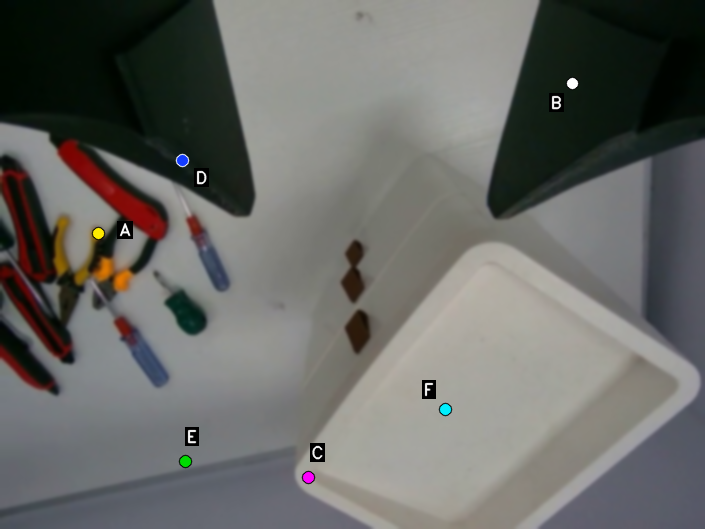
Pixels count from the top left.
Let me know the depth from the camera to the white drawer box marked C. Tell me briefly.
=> It's roughly 14 in from the lens.
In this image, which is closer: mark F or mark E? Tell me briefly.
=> Mark F, by the look of it.
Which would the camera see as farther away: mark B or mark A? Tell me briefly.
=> That's mark A.
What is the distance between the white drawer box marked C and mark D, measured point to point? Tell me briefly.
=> They're about 13 in apart.
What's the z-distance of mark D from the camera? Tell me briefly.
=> Around 4 in.
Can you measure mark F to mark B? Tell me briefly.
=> I get 11 in.
